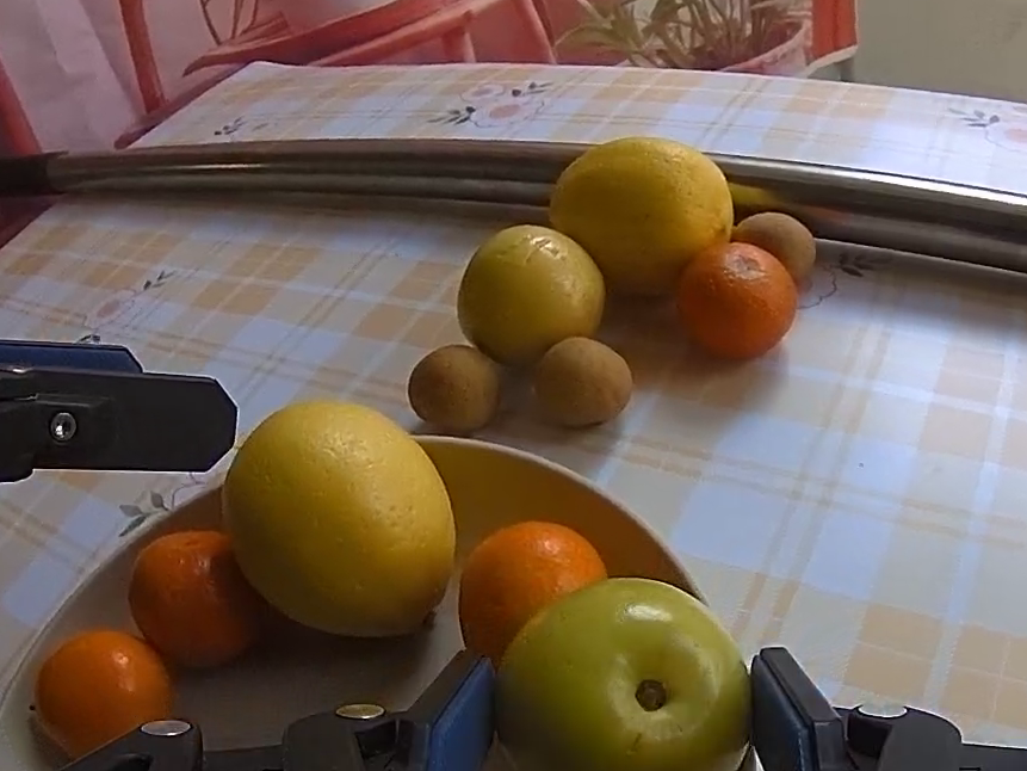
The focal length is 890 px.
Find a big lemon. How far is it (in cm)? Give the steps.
Location: (339, 519)
Edges: (339, 402), (339, 635)
Apparent size = 635 - 402 = 233 px
Physical size ≈ 5.6 cm
Distance from the camera = focal length * physical size / apparent size = 890 * 5.6 / 233 = 21.4 cm
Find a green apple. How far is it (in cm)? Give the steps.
Location: (625, 719)
Edges: (519, 770), (733, 641)
Apparent size = sqrt((733 - 519)^2 + (770 - 641)^2) = 250 px
Physical size ≈ 3.8 cm
Distance from the camera = focal length * physical size / apparent size = 890 * 3.8 / 250 = 13.5 cm
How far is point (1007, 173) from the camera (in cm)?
34.1
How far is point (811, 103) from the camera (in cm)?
41.2
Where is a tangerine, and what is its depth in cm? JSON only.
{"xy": [738, 301], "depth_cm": 26.4}
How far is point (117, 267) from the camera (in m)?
0.409
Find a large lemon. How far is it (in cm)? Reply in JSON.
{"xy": [643, 215], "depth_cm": 27.8}
